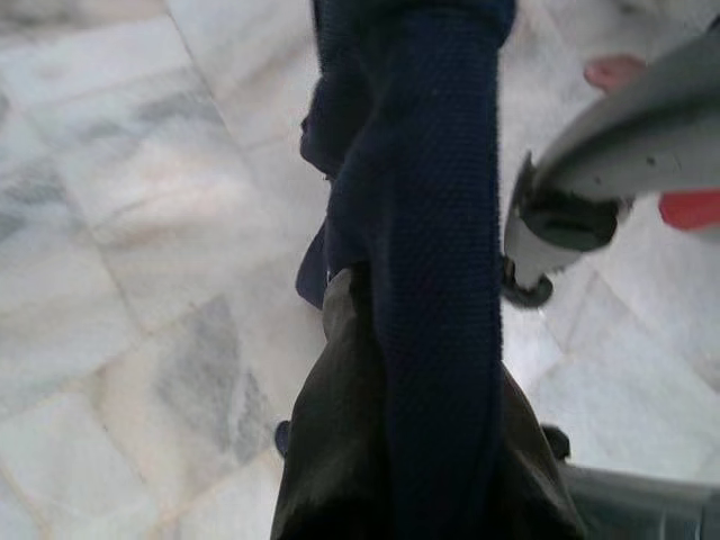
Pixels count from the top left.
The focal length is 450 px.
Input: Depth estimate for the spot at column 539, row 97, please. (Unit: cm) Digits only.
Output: 85.3
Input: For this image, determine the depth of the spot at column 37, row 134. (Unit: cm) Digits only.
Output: 77.3
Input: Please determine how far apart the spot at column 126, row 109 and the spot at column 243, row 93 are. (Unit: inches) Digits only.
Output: 8.2
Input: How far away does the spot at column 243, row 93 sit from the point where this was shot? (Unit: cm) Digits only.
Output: 79.6
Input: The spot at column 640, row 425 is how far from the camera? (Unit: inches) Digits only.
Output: 29.1
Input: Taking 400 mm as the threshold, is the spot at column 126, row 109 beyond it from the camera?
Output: Yes.
